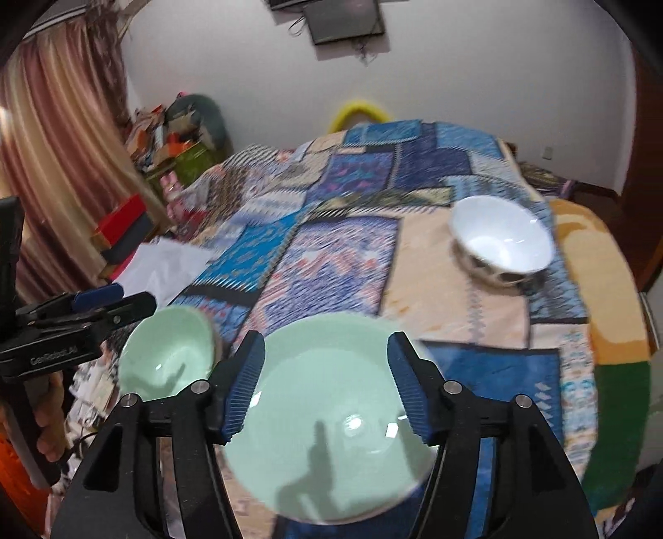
- So how far away from us is the green plate at pixel (331,435) in this picture in millimetres? A rough figure will do. Digits only.
= 179
- Which is further off, point (350,427) or point (135,178)?
= point (135,178)
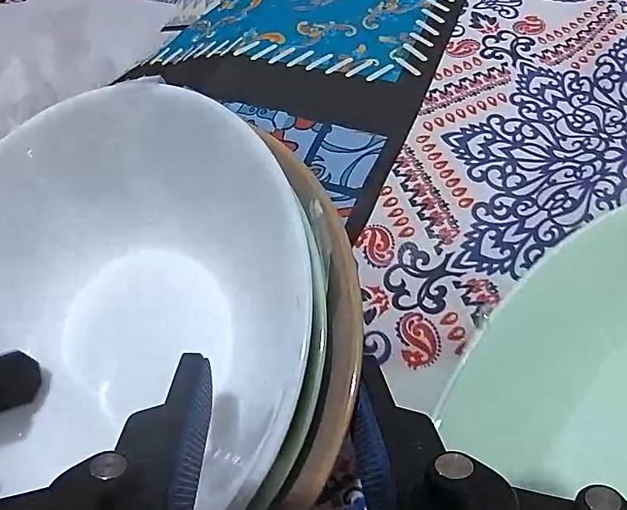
- So how far away from us is the folded white cloth at pixel (40,67) in this picture in millimetres? A rough figure will do. Digits only.
= 517
- Which is further off, the tan bowl at pixel (342,329) or the pale blue bowl at pixel (114,296)?
= pale blue bowl
